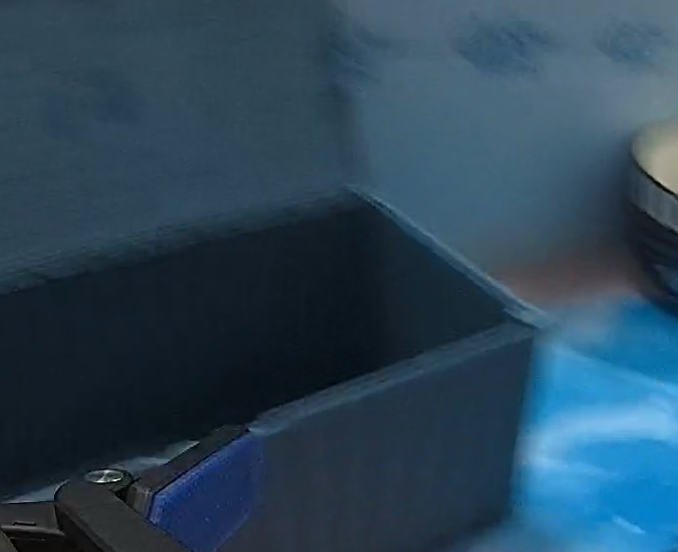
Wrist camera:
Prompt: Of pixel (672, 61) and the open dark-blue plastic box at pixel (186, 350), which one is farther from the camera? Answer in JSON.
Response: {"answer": "pixel (672, 61)"}

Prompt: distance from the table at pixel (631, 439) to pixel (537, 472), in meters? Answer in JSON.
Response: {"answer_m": 0.049}

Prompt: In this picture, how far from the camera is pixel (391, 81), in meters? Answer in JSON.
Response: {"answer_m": 0.329}

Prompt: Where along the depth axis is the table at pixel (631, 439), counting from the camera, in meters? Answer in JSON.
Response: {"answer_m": 0.296}

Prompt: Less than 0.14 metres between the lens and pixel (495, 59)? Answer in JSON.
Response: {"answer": false}

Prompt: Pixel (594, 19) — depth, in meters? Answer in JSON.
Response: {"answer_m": 0.347}

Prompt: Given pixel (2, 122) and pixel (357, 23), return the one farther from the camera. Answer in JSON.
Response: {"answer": "pixel (357, 23)"}

